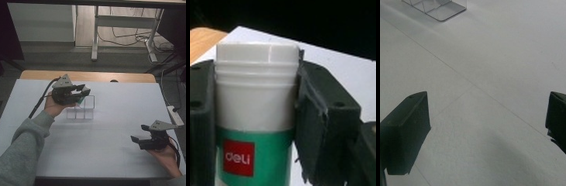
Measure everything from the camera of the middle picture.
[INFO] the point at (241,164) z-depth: 0.10 metres
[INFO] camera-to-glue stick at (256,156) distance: 0.10 metres
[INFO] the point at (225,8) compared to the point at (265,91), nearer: The point at (265,91)
